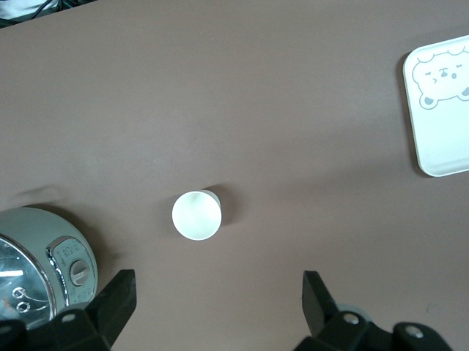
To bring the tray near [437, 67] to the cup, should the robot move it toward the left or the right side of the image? left
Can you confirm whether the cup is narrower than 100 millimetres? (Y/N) Y
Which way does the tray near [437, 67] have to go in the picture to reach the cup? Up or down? down
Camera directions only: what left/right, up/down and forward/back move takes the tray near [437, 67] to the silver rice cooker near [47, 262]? left 617 millimetres, down 313 millimetres, back 58 millimetres
